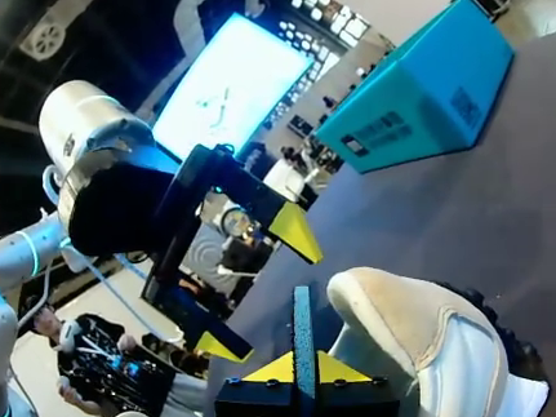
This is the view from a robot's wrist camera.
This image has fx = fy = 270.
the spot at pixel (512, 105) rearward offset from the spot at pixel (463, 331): 7 in
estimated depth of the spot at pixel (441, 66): 10 in
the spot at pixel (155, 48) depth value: 175 in
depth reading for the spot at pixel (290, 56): 58 in
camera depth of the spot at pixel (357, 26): 218 in
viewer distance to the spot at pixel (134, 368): 42 in
